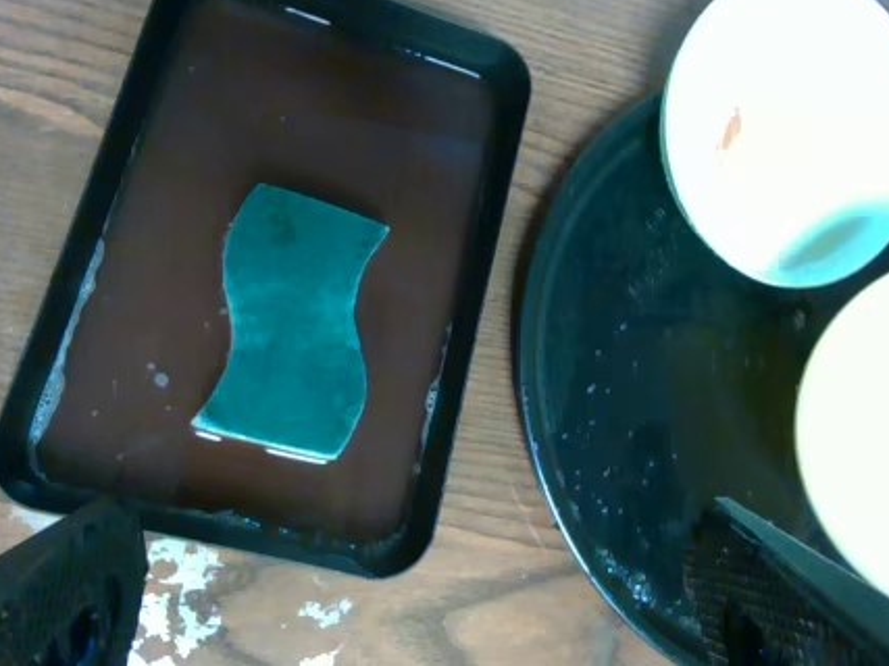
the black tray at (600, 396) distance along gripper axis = 9 inches.
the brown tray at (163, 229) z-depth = 13 inches.
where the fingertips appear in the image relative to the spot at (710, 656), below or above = Above.
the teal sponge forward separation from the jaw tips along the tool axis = 8 inches.
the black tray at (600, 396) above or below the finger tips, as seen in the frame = Above.
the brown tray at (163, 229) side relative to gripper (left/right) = Left.
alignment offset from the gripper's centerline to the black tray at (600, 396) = Right 4 inches; down 6 inches.
